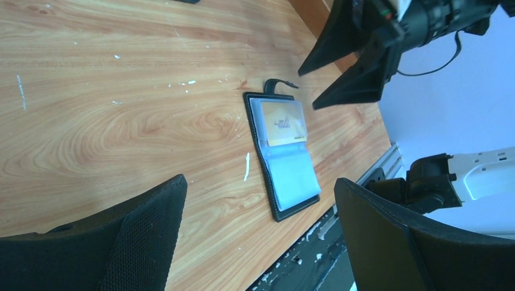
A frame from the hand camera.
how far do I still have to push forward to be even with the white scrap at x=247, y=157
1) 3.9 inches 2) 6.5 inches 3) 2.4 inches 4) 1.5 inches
1) 3.9 inches
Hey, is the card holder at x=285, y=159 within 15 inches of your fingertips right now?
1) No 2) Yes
2) Yes
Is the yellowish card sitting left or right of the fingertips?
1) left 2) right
2) right
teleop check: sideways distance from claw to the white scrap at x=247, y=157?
left by 0.7 inches
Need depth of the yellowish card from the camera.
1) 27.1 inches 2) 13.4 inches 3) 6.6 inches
2) 13.4 inches
